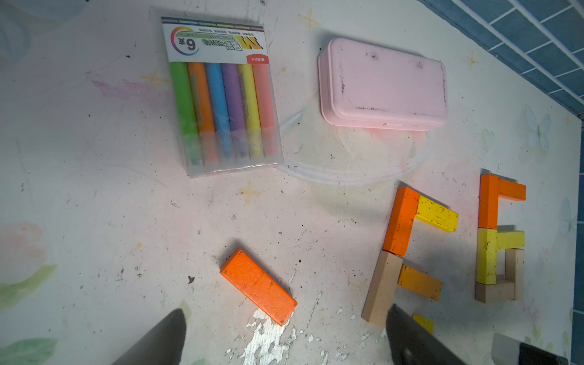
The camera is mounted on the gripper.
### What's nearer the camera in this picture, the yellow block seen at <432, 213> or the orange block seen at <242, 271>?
That's the orange block.

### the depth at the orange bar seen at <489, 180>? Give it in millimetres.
Close to 356 millimetres.

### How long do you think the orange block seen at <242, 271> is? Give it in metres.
close to 0.090 metres

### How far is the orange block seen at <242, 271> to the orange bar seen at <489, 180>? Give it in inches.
Somewhere around 17.2 inches.

